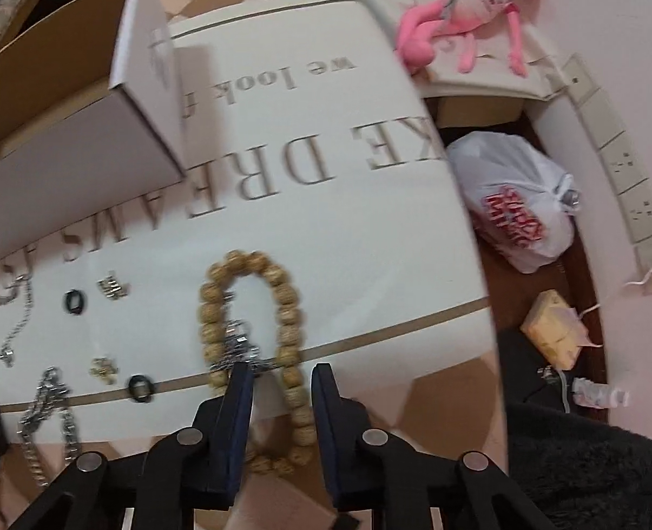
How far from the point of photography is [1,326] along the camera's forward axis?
130 millimetres

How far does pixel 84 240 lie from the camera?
0.478 feet

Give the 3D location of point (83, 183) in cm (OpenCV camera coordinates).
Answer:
(-11.1, -4.1, 12.2)

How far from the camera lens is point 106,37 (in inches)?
5.70

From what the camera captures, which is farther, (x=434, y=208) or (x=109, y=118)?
(x=434, y=208)

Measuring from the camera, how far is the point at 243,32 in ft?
0.604

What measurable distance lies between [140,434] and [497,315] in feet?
2.120

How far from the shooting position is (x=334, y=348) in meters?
0.139

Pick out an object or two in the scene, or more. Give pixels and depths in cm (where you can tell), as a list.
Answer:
- dark fluffy rug (608,516)
- white plastic bag (517,207): 46.3 cm
- pink plush toy (473,12)
- wooden bead bracelet (284,310)

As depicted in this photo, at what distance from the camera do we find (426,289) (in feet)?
0.483

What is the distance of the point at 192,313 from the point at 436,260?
0.375ft

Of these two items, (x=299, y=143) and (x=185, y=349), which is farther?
(x=299, y=143)

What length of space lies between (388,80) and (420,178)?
68 mm

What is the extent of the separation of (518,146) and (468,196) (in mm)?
151

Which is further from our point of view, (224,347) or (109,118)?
(224,347)

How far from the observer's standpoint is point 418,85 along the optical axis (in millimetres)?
492

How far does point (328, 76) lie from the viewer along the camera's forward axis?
0.174 metres

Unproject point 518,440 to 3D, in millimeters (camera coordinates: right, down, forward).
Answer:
(191, 159, 248)
